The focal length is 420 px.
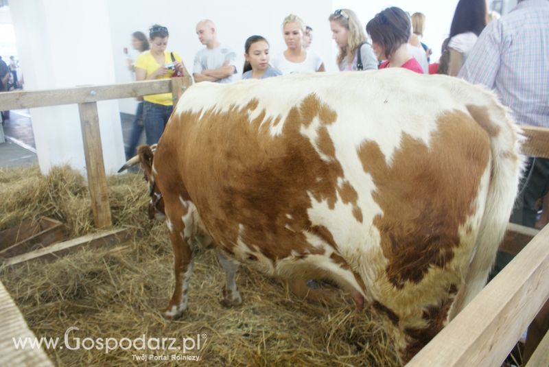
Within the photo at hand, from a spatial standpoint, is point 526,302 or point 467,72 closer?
point 526,302

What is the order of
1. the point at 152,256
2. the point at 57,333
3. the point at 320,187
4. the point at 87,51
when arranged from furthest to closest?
the point at 87,51, the point at 152,256, the point at 57,333, the point at 320,187

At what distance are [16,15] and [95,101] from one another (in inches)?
76.2

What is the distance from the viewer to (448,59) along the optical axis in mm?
3227

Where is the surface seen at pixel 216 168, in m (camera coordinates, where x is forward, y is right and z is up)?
(1.91, -0.27, 0.07)

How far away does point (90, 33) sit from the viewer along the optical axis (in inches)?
174

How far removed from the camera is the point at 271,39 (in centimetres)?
909

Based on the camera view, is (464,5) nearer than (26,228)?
Yes

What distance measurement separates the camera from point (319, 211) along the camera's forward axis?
1.53 meters

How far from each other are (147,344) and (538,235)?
2140 mm

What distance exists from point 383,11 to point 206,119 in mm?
1399

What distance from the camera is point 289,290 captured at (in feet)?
9.45

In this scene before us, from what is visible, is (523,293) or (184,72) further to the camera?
(184,72)

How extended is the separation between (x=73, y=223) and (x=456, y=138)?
10.8 feet

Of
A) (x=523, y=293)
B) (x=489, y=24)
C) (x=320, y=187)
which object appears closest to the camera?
(x=523, y=293)

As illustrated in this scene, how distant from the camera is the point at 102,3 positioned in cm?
447

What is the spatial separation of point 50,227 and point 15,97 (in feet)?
3.85

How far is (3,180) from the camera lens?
4.88 metres

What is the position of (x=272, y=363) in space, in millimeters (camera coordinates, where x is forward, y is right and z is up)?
(2225, -13, -964)

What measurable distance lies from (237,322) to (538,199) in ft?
6.54

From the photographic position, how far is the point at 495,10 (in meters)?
6.20

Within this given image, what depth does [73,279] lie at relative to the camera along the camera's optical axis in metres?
2.93

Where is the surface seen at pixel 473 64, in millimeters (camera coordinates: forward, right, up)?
(2201, 1053, 633)
